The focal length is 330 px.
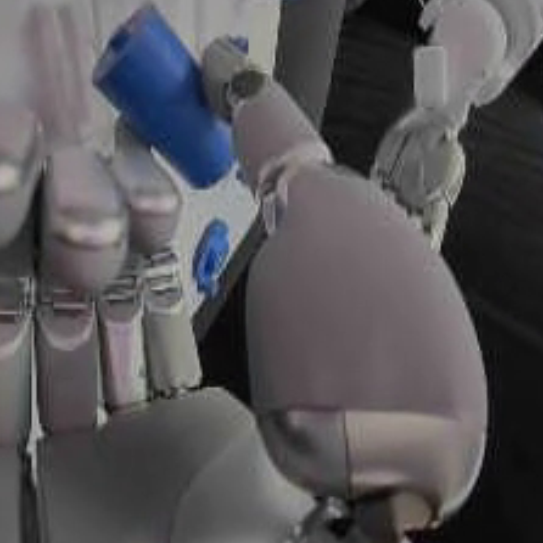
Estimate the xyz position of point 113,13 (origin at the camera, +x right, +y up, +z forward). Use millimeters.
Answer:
(-74, 100, 123)

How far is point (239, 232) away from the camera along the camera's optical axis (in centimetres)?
45.0

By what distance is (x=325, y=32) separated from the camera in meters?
0.52

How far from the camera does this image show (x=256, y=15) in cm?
25.7

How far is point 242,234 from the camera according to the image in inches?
18.51

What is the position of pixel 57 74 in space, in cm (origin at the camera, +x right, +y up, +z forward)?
(-9.3, 6.9, 11.0)

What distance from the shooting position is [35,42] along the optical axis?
94 millimetres

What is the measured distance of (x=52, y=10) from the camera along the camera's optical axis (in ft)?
0.31

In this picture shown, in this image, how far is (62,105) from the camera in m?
0.12

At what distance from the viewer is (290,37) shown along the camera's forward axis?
14.78 inches

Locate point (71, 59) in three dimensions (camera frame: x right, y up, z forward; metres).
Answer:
(-0.088, 0.076, 0.114)

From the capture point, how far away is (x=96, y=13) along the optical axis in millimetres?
114
